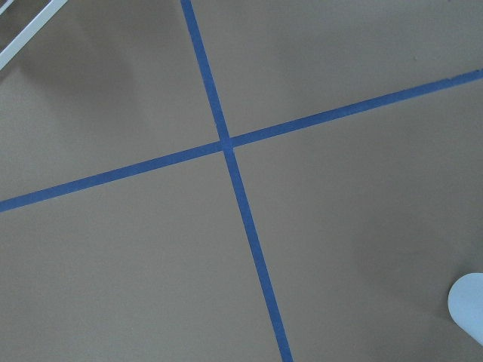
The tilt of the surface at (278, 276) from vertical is 90°.
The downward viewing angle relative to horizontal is 88°.
